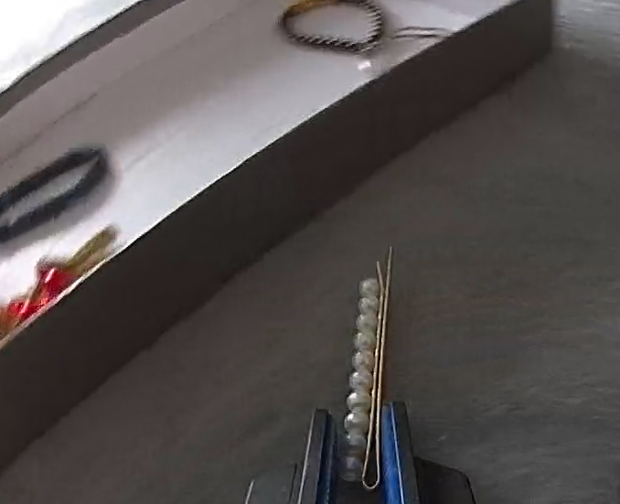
the spot at pixel <549, 204> distance to camera - 16.6 cm.
the pearl hairpin at <367, 357> distance to camera - 14.1 cm.
the grey tray at <234, 197> distance to camera - 15.9 cm.
distance camera to the spot at pixel <47, 59> - 27.5 cm.
closer: the spot at pixel <8, 39> or the spot at pixel <577, 198> - The spot at pixel <577, 198>.
